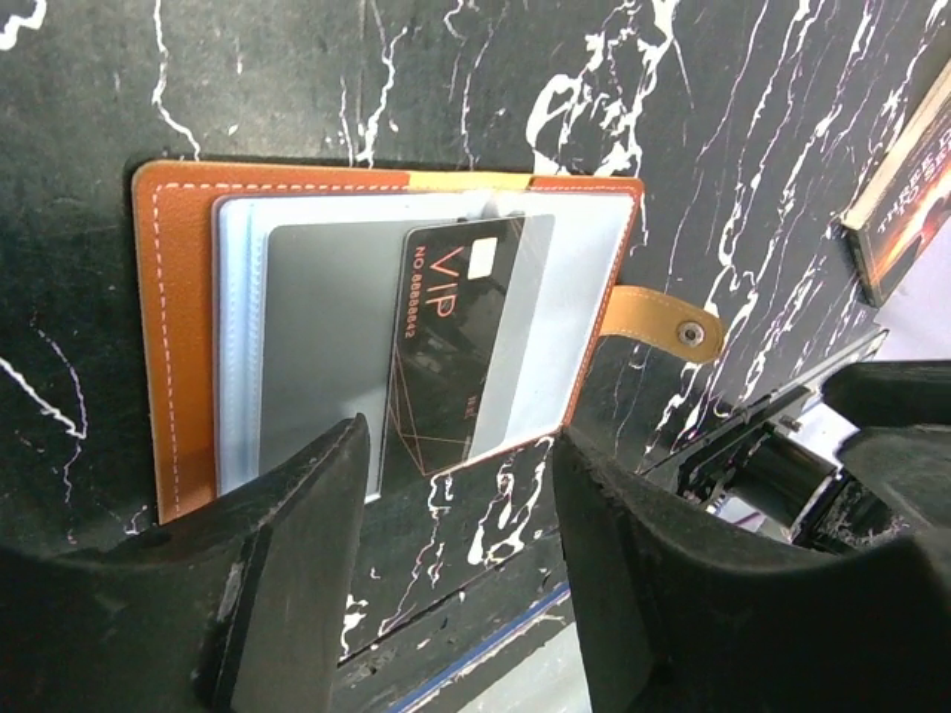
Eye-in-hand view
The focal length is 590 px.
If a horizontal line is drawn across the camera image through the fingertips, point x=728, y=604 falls below it.
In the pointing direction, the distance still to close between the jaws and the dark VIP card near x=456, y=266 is 0.036 meters.
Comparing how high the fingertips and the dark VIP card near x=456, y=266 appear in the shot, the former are lower.
